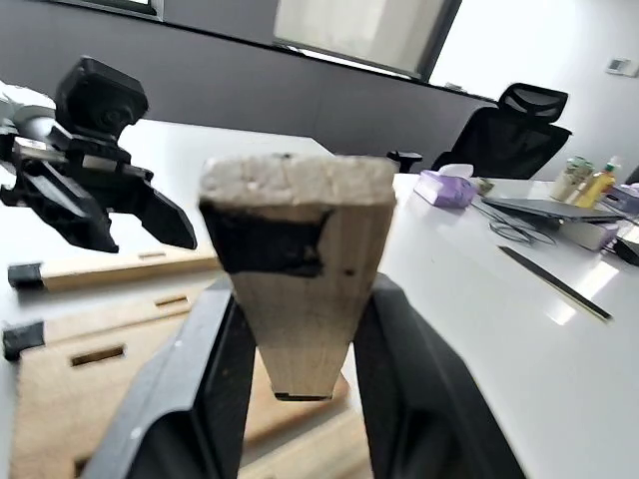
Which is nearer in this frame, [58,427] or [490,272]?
[58,427]

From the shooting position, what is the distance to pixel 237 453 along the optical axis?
0.072 metres

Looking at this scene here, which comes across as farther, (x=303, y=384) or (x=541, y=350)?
(x=541, y=350)

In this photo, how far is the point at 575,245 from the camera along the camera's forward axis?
707 mm

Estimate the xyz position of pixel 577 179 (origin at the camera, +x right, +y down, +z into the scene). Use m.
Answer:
(0.756, -0.223, 0.871)

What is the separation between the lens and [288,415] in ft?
0.728

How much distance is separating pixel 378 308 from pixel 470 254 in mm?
556

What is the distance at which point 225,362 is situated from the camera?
6.4cm

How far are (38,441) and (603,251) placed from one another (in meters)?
1.018

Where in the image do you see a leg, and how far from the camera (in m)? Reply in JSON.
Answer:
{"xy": [295, 259], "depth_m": 0.060}

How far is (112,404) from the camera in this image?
0.205 m

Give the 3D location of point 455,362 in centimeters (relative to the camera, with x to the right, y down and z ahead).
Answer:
(2.9, 2.2, 6.2)

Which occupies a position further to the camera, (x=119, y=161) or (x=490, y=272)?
(x=490, y=272)

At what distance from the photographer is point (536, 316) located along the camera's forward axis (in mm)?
448

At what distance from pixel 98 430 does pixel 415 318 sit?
22.4cm

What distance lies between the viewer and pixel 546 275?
0.556 meters

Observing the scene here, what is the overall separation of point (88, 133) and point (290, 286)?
23.6cm

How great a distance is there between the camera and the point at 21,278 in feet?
0.910
